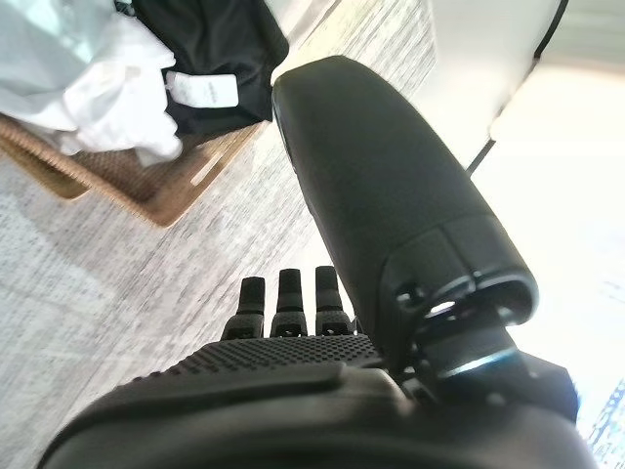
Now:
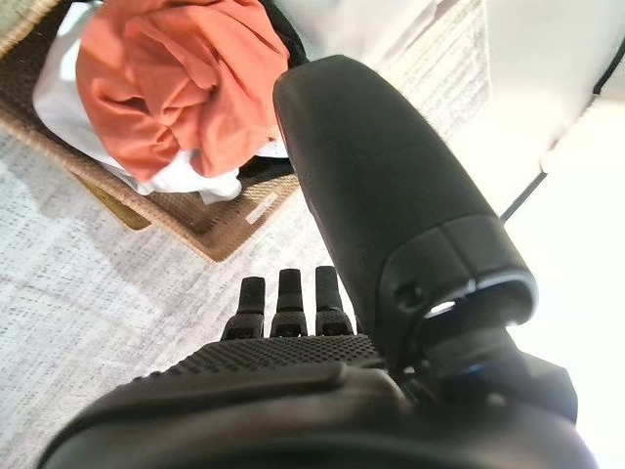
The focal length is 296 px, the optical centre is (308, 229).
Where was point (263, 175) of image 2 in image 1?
[206, 132]
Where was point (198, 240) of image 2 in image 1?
[141, 207]
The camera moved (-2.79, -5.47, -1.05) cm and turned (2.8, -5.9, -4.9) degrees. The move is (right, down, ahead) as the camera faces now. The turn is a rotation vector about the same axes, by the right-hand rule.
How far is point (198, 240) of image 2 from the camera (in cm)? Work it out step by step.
Same point in image 1: (141, 207)
Lens distortion: small
Without the rotation = (141, 207) rotated by (-2.8, 5.9, 4.9) degrees = (181, 210)
Disparity in y = 210 − 240 = -30 px
Pixels from centre = 210 − 229 = -19 px
Depth = (focal length × move down − pixels from centre × move ahead) ÷ disparity = (296 × (-5.47) − (-19) × (-1.05)) ÷ (-30) = (-1619.12 − 19.95) ÷ (-30) = -1639.07 ÷ (-30) = 54.6 cm
